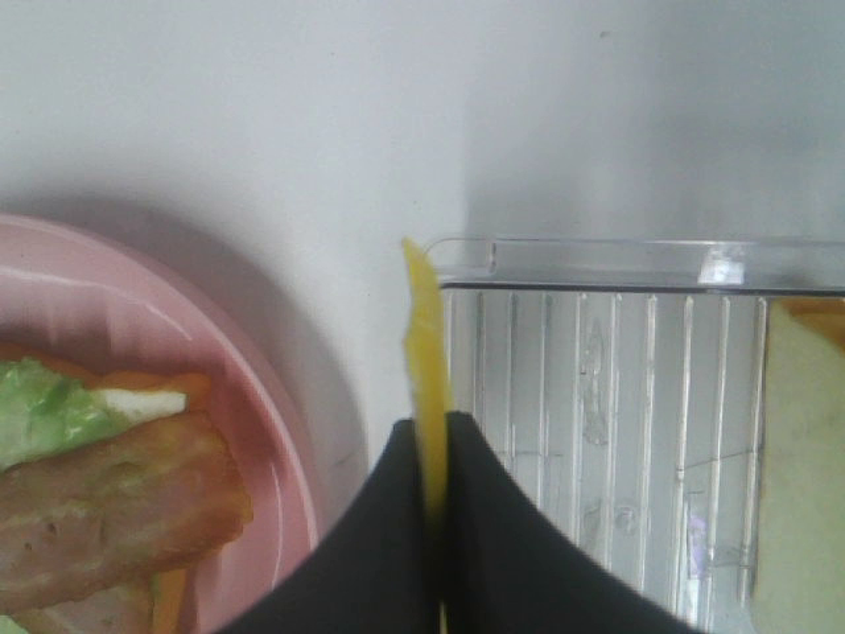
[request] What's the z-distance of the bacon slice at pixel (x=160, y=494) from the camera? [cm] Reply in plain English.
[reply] Looks like 20.3 cm.
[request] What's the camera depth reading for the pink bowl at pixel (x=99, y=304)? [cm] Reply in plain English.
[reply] Depth: 22.1 cm.
